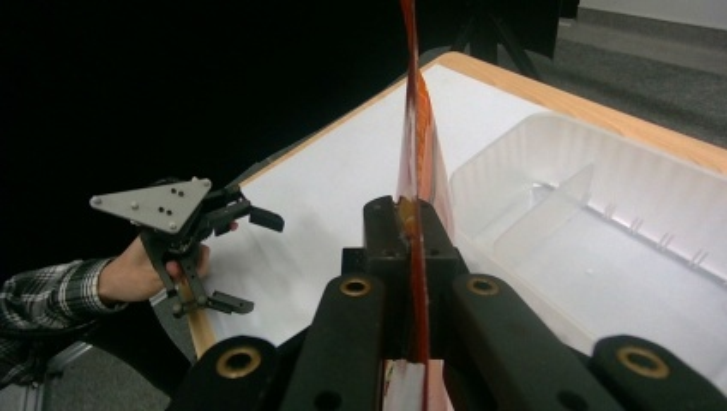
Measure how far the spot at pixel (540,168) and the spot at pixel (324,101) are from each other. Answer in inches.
About 29.6 in.
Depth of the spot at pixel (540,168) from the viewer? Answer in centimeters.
About 40.3 cm.
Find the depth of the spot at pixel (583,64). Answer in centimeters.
About 146.1 cm.
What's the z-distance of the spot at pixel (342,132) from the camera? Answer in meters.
About 0.582 m.
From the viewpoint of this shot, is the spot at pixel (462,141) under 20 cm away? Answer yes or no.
No.
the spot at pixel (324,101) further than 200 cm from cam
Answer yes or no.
No.
